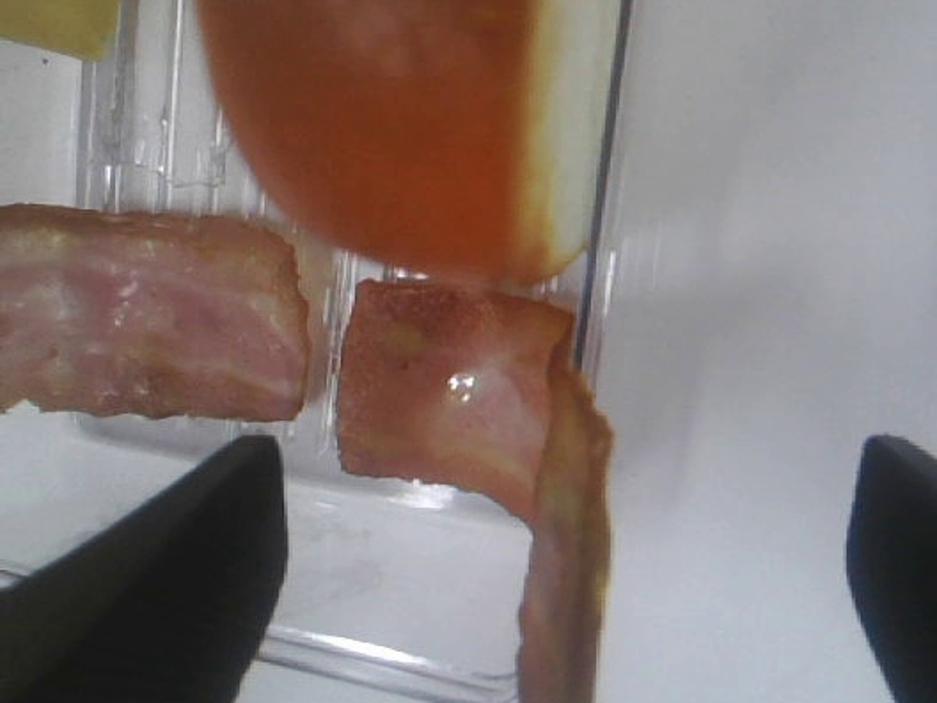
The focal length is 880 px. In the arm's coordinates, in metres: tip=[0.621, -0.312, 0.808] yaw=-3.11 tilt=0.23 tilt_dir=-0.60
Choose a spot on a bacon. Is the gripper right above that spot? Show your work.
Bacon: pixel (155, 316)
Going straight down, the gripper lands at: (620, 353)
Error right in the image ≈ -0.100 m
Error up in the image ≈ 0.003 m
Image right, in the arm's axes = (cos(yaw), sin(yaw)) = (cos(-3.11), sin(-3.11)) = (-1.000, -0.032)
Image up, in the arm's axes = (-sin(yaw), cos(yaw)) = (0.032, -1.000)
Move = error right × image right + error up × image up = -0.100 × (-1.000, -0.032) + 0.003 × (0.032, -1.000) = (0.100, 0.000) m
Goal = tip + move = (0.621, -0.312) + (0.100, 0.000) = (0.721, -0.312) m
Distance to move = √(0.100² + 0.000²) = 0.100 m
Lined up (within 0.02 m)? 0.100 ≥ 0.02, so no
